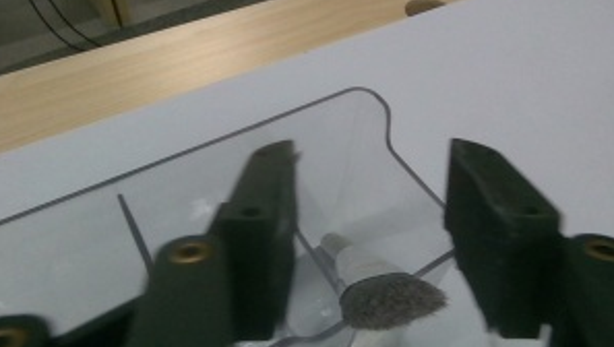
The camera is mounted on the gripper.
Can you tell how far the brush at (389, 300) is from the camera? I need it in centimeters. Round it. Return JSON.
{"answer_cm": 8}
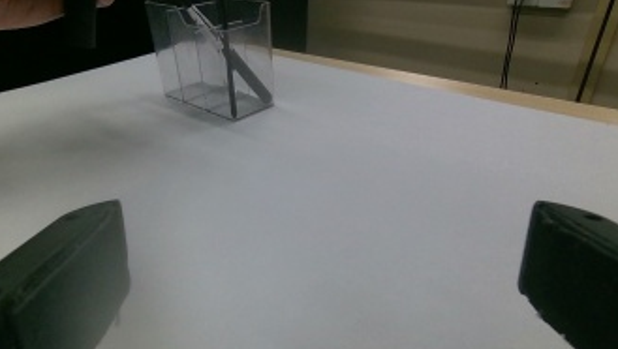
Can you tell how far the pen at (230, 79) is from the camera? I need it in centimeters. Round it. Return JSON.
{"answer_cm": 37}
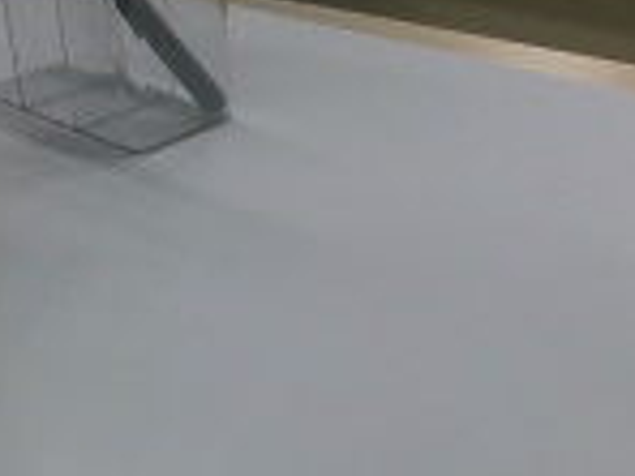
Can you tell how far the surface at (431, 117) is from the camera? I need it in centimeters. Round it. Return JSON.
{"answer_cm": 43}
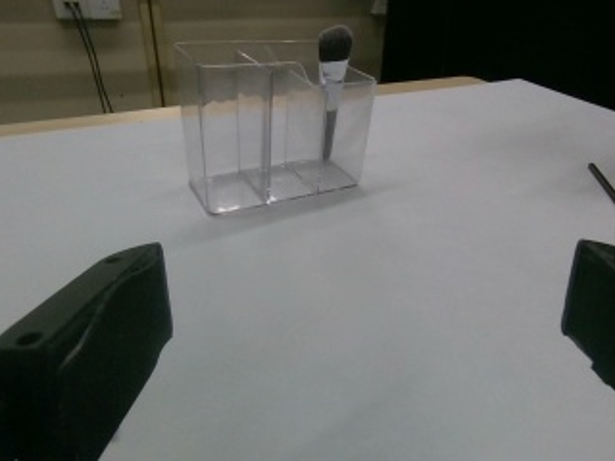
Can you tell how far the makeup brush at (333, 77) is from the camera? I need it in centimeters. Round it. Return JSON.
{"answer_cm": 28}
